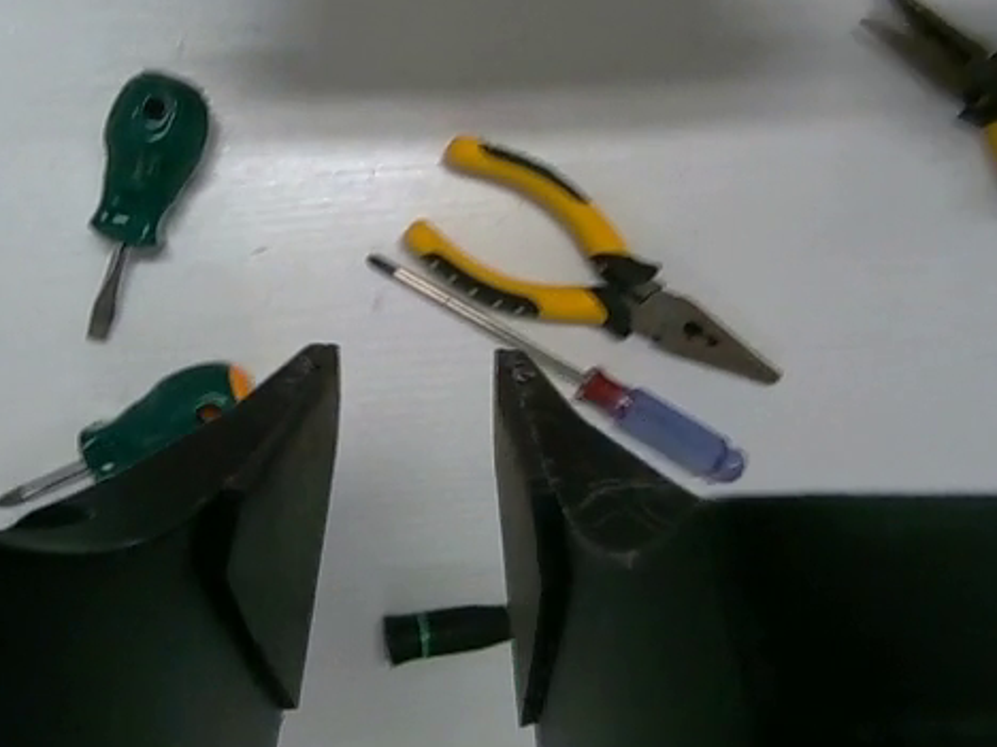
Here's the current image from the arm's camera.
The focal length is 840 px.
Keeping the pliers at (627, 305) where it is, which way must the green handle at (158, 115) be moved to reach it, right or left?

Right

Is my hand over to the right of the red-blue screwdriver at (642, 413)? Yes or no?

No

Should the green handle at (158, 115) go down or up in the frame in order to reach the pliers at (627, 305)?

Down

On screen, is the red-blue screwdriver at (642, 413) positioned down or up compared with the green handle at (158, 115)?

Down

